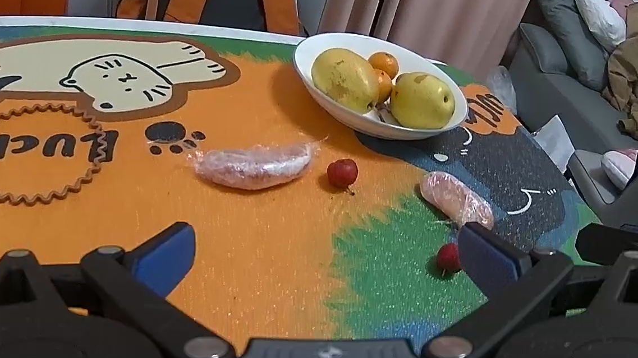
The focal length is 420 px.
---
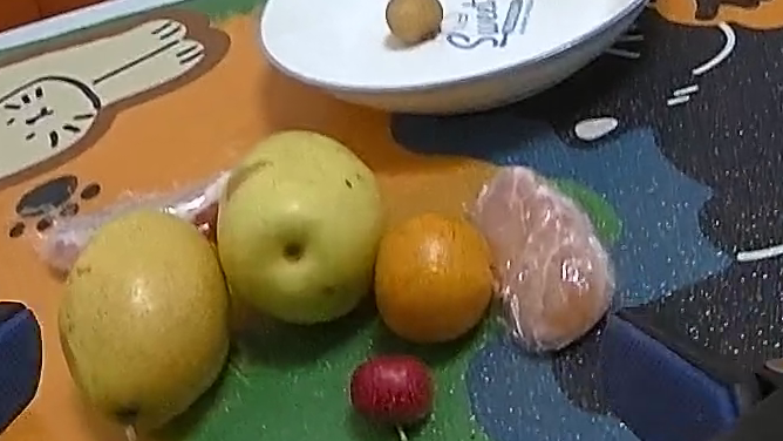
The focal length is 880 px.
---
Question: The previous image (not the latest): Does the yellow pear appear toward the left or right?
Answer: Right

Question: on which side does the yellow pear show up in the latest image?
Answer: Left

